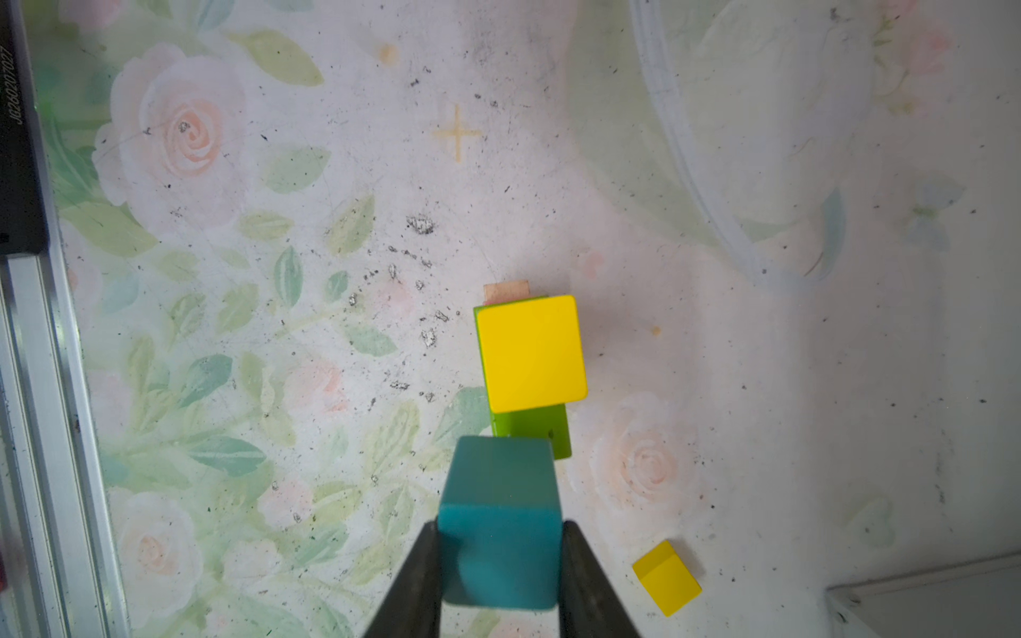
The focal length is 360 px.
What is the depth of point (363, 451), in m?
0.246
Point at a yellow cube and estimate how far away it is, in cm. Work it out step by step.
Pixel: (668, 581)
Endpoints: (648, 592), (684, 565)
Size in pixels = √((684 − 648)² + (592 − 565)²) = 45 px
True size ≈ 2.9 cm
Depth = focal length × true size ÷ size in pixels = 360 × 2.9 ÷ 45 = 23.2 cm
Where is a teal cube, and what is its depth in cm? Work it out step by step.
Pixel: (498, 519)
Endpoints: (437, 519), (561, 525)
Size in pixels = √((561 − 437)² + (525 − 519)²) = 124 px
True size ≈ 2.9 cm
Depth = focal length × true size ÷ size in pixels = 360 × 2.9 ÷ 124 = 8.4 cm
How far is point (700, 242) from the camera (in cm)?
23.4
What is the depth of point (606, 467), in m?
0.245
